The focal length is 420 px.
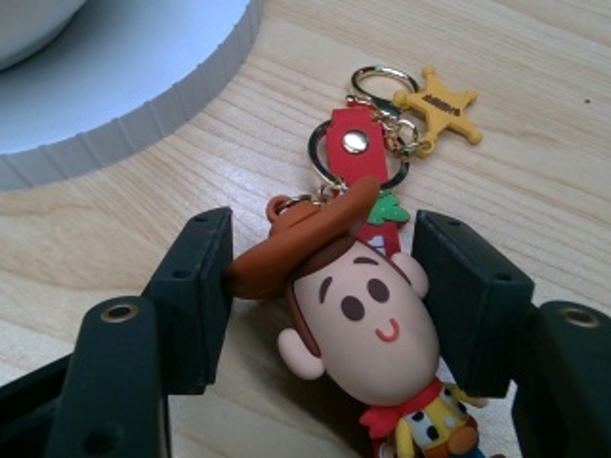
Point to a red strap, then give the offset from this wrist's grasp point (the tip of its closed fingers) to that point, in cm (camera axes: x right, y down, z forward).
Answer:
[356, 151], offset (0.9, -2.8, 0.3)

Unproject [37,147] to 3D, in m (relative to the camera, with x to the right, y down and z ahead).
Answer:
(-0.072, -0.022, 0.108)

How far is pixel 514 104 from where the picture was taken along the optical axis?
141mm

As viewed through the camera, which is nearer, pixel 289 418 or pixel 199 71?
pixel 289 418

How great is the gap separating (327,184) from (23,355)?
0.286 ft

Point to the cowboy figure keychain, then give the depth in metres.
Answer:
(358, 315), 0.071 metres

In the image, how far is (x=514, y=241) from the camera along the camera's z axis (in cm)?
11.8

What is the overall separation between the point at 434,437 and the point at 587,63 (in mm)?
146

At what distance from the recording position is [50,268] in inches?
4.25

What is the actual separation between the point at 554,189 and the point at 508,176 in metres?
0.014

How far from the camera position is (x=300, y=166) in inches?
4.95

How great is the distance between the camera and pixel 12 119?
0.366ft

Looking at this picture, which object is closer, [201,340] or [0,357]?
[201,340]

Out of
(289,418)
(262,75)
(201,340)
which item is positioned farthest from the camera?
(262,75)

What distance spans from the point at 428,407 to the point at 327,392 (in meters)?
0.031

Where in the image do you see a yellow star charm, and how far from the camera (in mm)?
(438, 105), 134 mm

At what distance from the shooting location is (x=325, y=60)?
0.145m

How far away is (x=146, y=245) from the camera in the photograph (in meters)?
0.112

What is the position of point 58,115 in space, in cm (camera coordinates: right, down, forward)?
(-6.9, -3.2, 11.3)

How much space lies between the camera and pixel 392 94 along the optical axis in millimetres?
140
